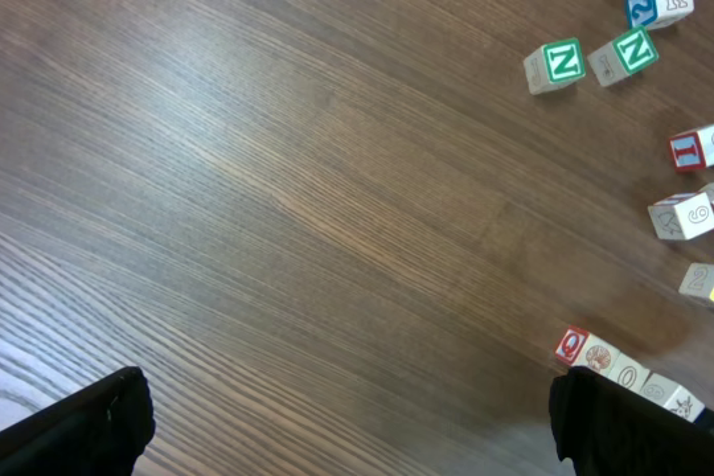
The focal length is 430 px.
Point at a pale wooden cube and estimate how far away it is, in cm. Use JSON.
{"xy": [681, 213], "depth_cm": 33.3}
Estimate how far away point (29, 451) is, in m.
0.062
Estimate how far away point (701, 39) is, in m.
0.362
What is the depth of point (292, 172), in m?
0.336
